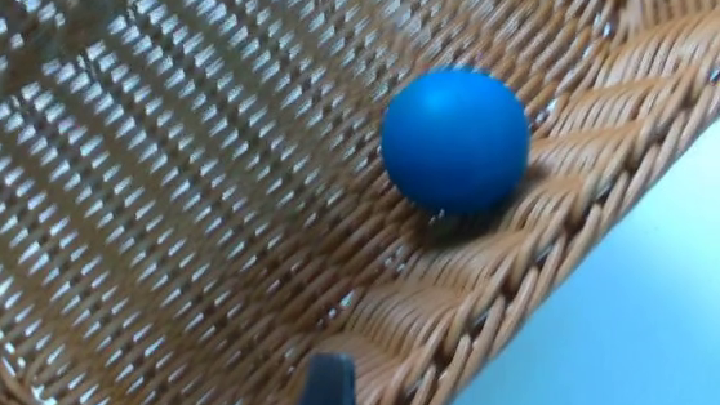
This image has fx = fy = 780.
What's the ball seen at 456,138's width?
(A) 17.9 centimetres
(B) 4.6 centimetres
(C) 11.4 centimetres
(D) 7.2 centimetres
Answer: (B) 4.6 centimetres
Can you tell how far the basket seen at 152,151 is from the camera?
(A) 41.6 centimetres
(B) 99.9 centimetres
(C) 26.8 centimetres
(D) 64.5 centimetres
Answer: (C) 26.8 centimetres
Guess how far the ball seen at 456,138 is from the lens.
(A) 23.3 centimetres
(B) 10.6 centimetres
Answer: (A) 23.3 centimetres
